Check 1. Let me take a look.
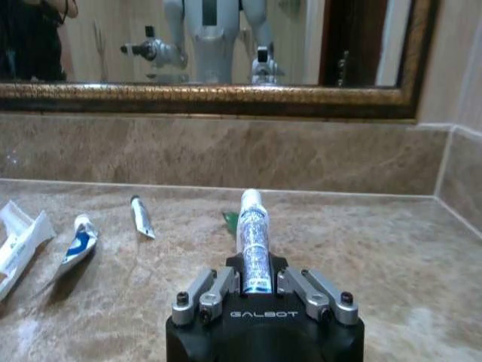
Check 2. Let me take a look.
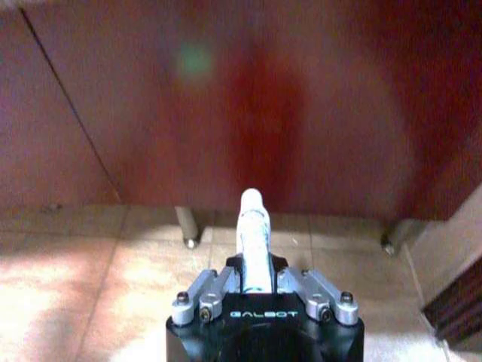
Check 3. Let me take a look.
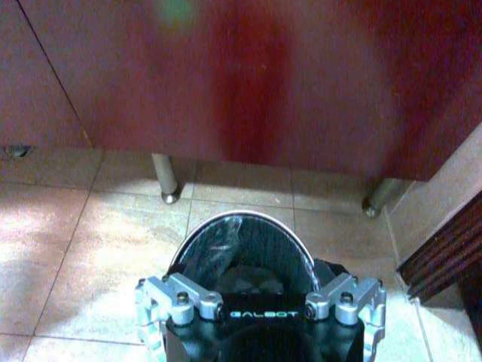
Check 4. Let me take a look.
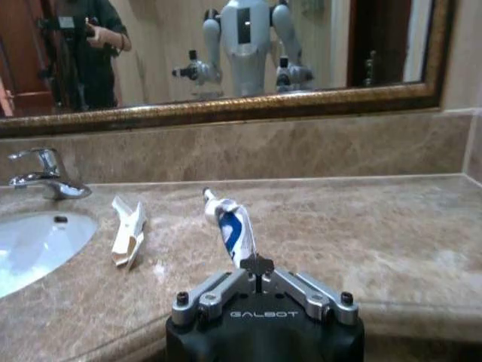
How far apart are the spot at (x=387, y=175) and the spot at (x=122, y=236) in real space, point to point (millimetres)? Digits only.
563

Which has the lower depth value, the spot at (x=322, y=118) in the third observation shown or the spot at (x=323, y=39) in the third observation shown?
spot at (x=323, y=39) in the third observation shown

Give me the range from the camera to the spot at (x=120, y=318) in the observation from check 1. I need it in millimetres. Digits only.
260

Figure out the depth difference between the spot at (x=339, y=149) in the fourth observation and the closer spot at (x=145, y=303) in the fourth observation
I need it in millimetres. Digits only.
233

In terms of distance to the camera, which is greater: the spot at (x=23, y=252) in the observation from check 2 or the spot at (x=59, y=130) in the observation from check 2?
spot at (x=23, y=252) in the observation from check 2

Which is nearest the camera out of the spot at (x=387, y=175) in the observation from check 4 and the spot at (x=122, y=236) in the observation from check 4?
spot at (x=122, y=236) in the observation from check 4

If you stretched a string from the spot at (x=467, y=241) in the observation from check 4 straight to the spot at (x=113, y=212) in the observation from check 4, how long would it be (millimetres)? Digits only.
653

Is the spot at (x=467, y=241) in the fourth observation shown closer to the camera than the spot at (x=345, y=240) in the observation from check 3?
yes

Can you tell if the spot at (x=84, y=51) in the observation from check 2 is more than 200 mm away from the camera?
yes

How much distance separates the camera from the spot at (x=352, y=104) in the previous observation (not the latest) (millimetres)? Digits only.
418

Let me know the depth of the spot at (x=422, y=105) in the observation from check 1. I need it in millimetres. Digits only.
429

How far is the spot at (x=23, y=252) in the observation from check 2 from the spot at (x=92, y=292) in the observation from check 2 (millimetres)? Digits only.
229

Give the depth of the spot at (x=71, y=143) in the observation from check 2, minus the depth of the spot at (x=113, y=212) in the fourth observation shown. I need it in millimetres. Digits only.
-101

